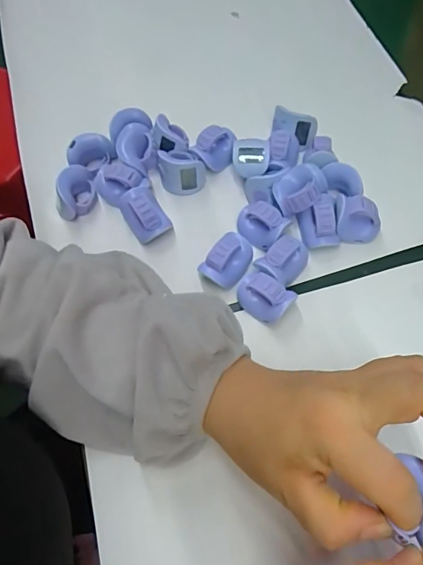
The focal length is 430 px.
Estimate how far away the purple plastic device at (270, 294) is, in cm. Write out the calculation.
Edge pixels: (241, 280), (284, 313)
Actual size ≈ 3.9 cm
Size in pixels = sqrt((284 - 241)^2 + (313 - 280)^2) = 54 px
Depth = focal length * actual size / size in pixels = 430 * 3.9 / 54 = 31.1 cm
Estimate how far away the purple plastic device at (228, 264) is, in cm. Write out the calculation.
Edge pixels: (244, 238), (213, 283)
Actual size ≈ 4.1 cm
Size in pixels = sqrt((244 - 213)^2 + (283 - 238)^2) = 55 px
Depth = focal length * actual size / size in pixels = 430 * 4.1 / 55 = 32.1 cm
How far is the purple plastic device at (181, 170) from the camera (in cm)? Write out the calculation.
Edge pixels: (159, 172), (206, 172)
Actual size ≈ 3.9 cm
Size in pixels = 206 - 159 = 47 px
Depth = focal length * actual size / size in pixels = 430 * 3.9 / 47 = 35.7 cm
